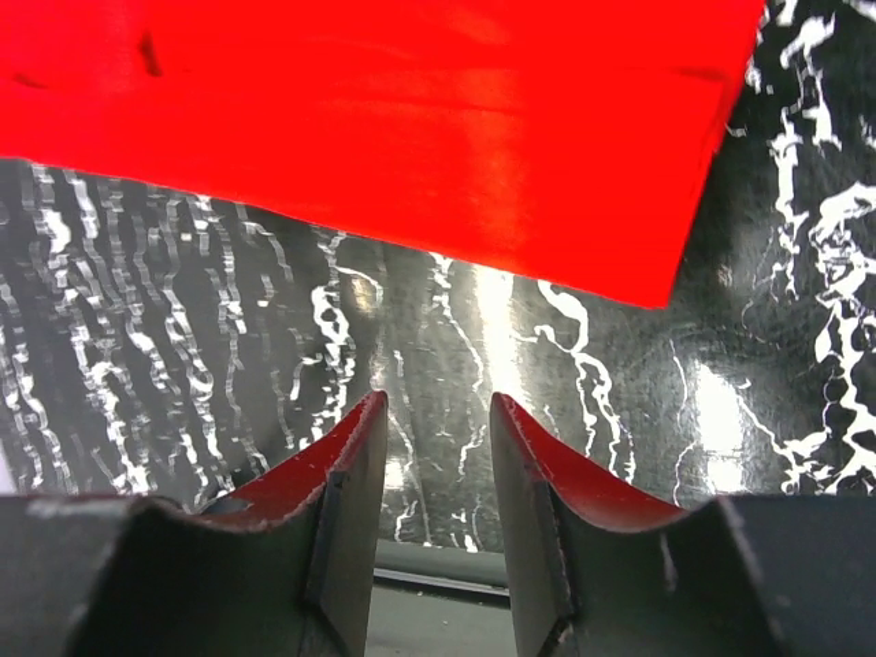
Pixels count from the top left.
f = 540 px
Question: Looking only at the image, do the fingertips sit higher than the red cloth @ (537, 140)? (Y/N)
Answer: N

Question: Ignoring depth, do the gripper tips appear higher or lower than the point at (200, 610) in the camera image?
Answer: higher

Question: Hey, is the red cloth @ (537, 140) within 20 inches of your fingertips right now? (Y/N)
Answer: Y

